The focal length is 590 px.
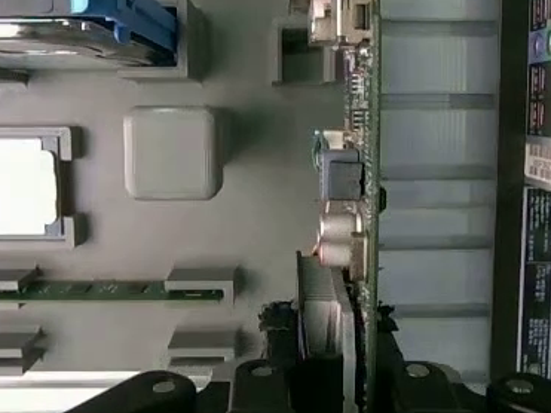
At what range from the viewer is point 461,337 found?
0.34 m

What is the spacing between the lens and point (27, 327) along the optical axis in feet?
1.10

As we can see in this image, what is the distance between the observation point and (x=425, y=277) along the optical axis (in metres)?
0.33

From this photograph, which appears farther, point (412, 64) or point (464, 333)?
point (464, 333)

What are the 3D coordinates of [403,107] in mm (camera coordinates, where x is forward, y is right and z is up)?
(317, 70, 54)

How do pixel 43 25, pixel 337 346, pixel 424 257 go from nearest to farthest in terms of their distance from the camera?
pixel 337 346
pixel 43 25
pixel 424 257

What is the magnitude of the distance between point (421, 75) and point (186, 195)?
18.3cm

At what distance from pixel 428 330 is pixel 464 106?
129 mm

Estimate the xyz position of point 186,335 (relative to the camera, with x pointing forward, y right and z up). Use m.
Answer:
(0.330, -0.049, -0.070)

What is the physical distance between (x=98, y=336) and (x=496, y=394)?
273mm

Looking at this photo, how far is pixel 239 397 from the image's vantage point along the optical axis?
0.332 feet

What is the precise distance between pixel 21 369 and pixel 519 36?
12.26 inches

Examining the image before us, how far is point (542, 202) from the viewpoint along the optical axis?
308 millimetres

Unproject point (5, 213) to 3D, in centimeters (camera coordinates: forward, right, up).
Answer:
(30.9, -14.1, -0.3)

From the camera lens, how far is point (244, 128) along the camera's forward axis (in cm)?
31.7

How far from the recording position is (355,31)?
11.5 centimetres

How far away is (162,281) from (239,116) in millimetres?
99

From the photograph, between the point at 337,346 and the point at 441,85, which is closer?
the point at 337,346

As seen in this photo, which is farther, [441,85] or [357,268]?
[441,85]

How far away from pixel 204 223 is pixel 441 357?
15.5cm

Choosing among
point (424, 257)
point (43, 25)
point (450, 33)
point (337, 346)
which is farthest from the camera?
point (424, 257)

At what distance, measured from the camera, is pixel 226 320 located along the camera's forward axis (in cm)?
33.3

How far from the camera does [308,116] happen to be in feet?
1.03
